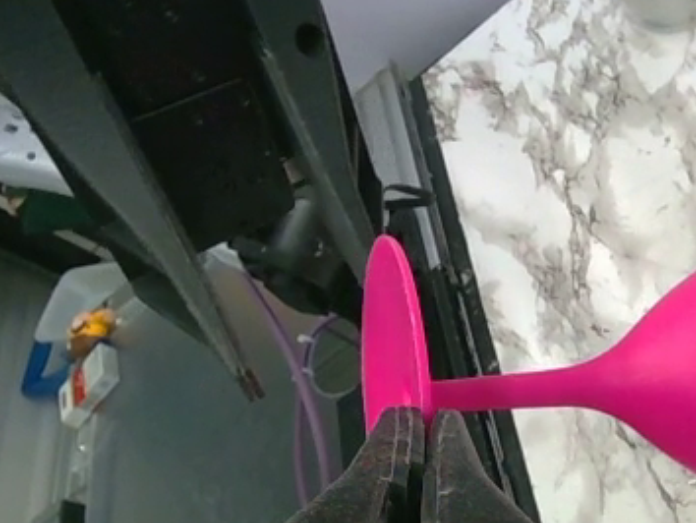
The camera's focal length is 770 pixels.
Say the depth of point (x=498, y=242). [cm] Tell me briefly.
About 57.4 cm.
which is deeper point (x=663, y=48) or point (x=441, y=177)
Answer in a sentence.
My answer is point (x=441, y=177).
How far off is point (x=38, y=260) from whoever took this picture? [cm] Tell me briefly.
Depth: 297.5 cm.
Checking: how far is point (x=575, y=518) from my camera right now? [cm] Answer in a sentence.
It's about 42.2 cm away.
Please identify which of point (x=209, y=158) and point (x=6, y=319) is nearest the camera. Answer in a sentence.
It's point (x=209, y=158).
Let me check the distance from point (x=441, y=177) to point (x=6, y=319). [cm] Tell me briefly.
Best guess: 249.8 cm.
